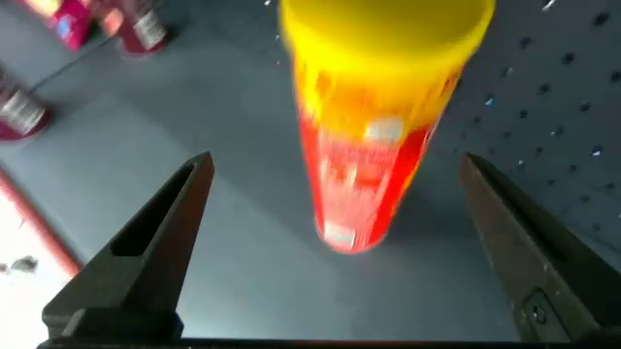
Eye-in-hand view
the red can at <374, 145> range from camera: 129 mm
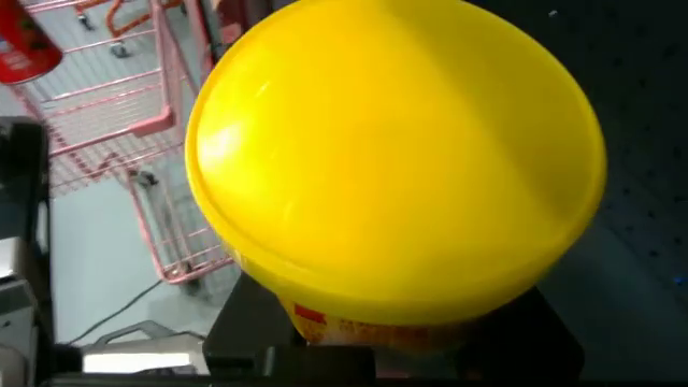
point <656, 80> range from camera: 245 mm
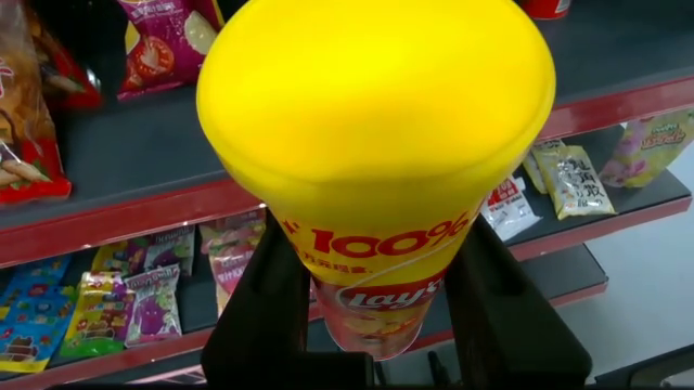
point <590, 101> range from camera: 379 mm
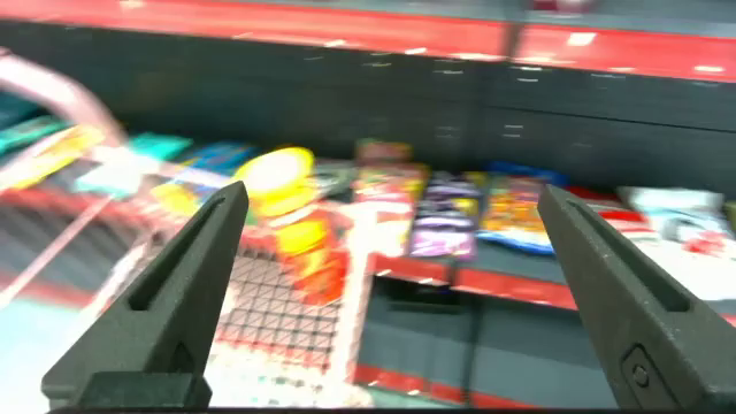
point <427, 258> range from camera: 685 mm
